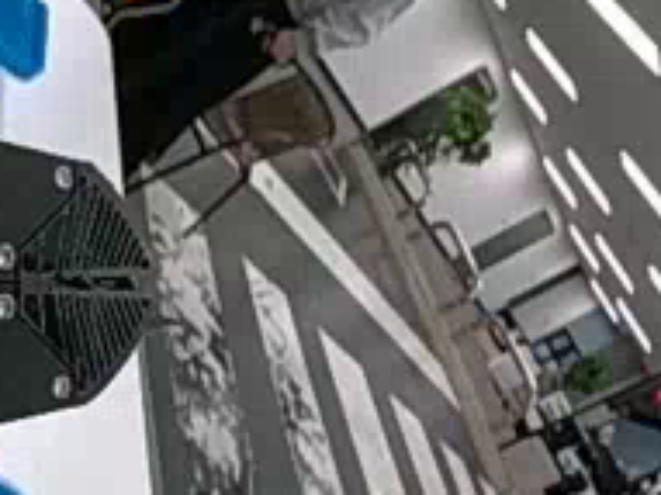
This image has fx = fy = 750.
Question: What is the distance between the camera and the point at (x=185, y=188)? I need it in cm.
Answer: Along the camera's viewing axis, the point at (x=185, y=188) is 334.8 cm out.

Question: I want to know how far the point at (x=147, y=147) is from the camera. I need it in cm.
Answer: The estimated depth of the point at (x=147, y=147) from the camera is 235.9 cm.

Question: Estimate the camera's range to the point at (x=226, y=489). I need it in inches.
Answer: Looking through the camera, the point at (x=226, y=489) is about 88.9 in away.

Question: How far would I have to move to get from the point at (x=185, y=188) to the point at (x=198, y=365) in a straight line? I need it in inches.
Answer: Taking depth into account, the point at (x=185, y=188) and the point at (x=198, y=365) are 42.1 in apart.

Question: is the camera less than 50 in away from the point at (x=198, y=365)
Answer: No

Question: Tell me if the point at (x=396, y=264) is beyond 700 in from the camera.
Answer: No

